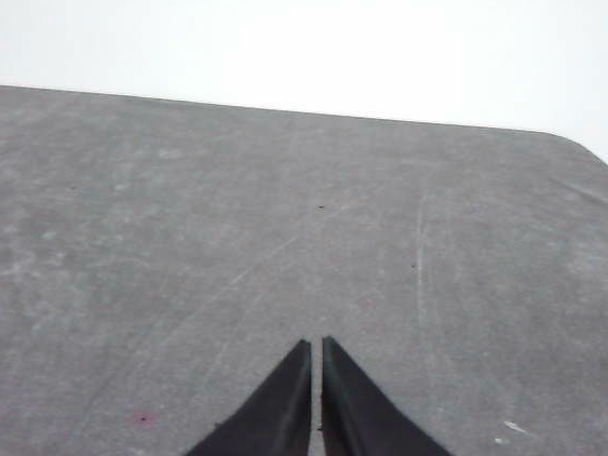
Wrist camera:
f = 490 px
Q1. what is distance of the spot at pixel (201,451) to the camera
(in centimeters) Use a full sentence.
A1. From where the picture was taken, the spot at pixel (201,451) is about 8 cm away.

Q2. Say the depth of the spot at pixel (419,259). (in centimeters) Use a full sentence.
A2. The depth of the spot at pixel (419,259) is 40 cm.

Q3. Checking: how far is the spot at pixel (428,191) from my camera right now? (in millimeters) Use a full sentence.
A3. From the viewpoint of this photo, the spot at pixel (428,191) is 510 mm away.

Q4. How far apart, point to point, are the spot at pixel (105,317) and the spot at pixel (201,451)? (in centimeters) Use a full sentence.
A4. Between the spot at pixel (105,317) and the spot at pixel (201,451), the distance is 26 cm.

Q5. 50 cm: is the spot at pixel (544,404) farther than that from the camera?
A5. no

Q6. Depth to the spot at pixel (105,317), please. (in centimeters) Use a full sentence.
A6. The spot at pixel (105,317) sits 31 cm from the camera.

